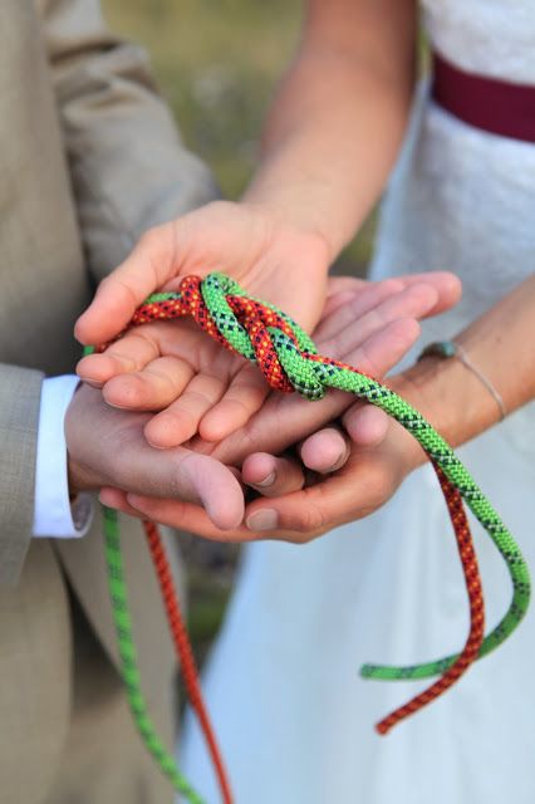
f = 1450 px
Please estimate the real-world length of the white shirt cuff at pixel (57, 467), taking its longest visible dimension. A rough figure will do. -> close to 75 millimetres
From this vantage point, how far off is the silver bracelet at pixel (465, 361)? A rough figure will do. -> Looks like 713 millimetres.
